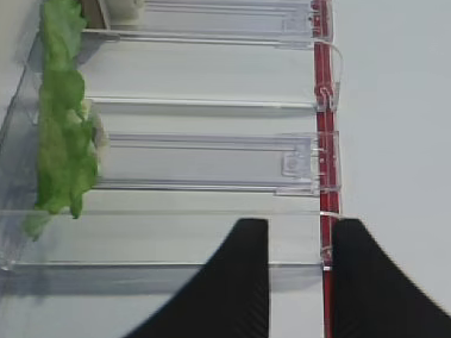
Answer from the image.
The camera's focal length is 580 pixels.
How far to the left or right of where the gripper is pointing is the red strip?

1.4 cm right

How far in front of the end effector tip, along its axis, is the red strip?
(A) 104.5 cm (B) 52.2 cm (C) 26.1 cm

C

